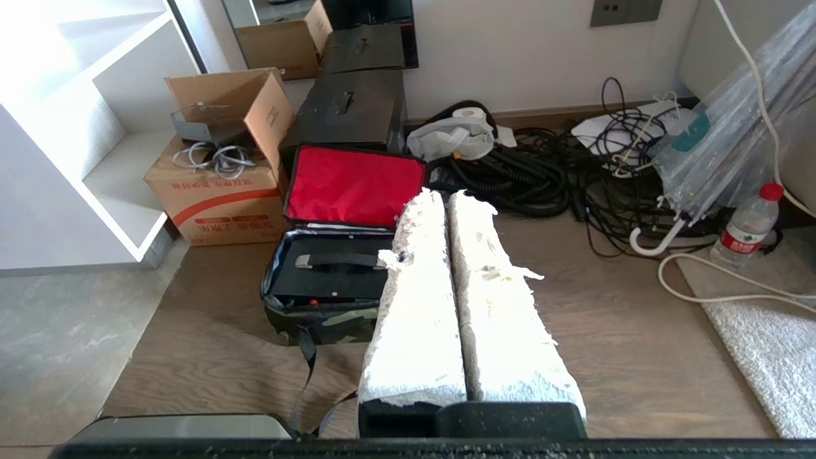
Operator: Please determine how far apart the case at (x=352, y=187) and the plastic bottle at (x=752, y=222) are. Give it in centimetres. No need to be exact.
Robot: about 80 centimetres
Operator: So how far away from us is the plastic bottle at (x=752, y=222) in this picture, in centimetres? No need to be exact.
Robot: about 79 centimetres
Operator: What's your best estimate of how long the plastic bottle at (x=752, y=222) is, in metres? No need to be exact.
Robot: about 0.20 metres
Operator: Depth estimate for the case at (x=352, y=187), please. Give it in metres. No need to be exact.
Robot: about 0.89 metres
